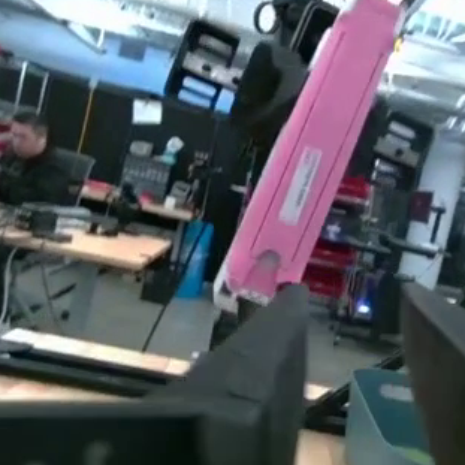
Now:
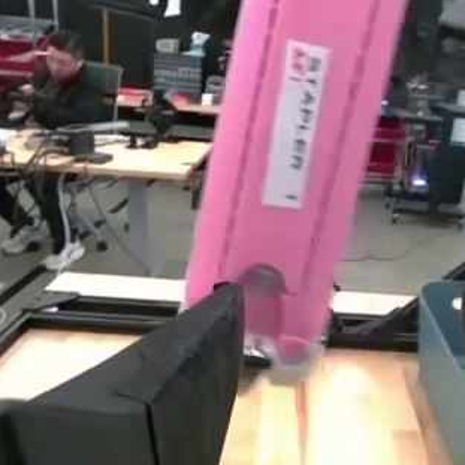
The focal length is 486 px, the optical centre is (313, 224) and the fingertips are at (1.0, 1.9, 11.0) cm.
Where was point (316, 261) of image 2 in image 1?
[297, 254]
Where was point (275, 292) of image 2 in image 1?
[275, 267]
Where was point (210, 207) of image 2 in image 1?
[249, 219]
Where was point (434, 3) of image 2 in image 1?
[372, 137]
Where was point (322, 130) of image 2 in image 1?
[312, 189]
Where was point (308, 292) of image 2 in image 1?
[291, 270]
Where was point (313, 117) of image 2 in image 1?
[309, 182]
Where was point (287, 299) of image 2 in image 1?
[281, 272]
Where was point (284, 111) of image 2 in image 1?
[297, 176]
